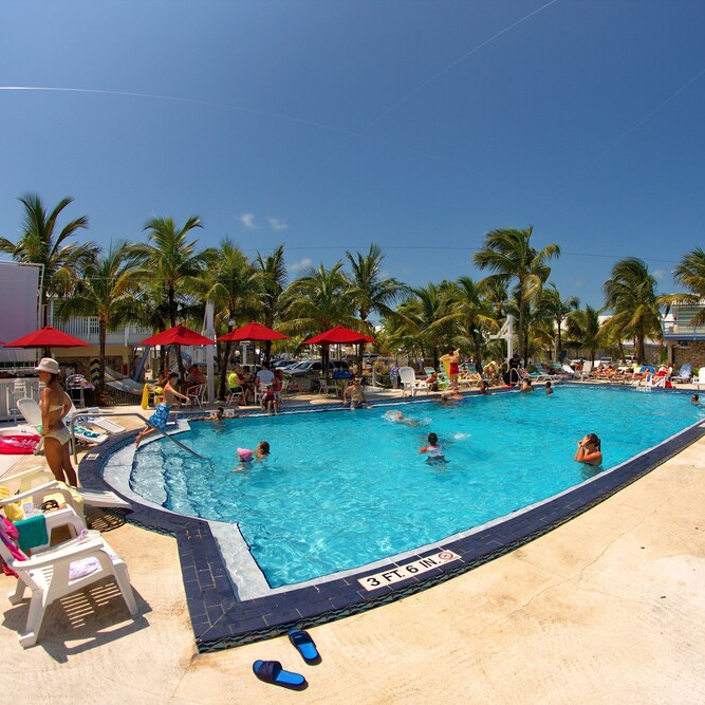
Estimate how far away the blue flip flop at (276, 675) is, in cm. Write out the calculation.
Endpoints: (252, 667), (307, 683)
Actual span ≈ 30.6 cm
Span in pixels = √((307 - 252)² + (683 - 667)²) = 57 px
Focal length ≈ 460 px
Depth = focal length × actual span / span in pixels = 460 × 30.6 / 57 = 246.9 cm
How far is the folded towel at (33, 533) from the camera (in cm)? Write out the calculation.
Endpoints: (17, 540), (47, 531)
Actual span ≈ 24.4 cm
Span in pixels = √((47 - 17)² + (540 - 531)²) = 31 px
Depth = focal length × actual span / span in pixels = 460 × 24.4 / 31 = 362.1 cm
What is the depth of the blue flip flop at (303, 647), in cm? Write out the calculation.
Endpoints: (293, 630), (318, 664)
Actual span ≈ 25.2 cm
Span in pixels = √((318 - 293)² + (664 - 630)²) = 42 px
Depth = focal length × actual span / span in pixels = 460 × 25.2 / 42 = 276.0 cm
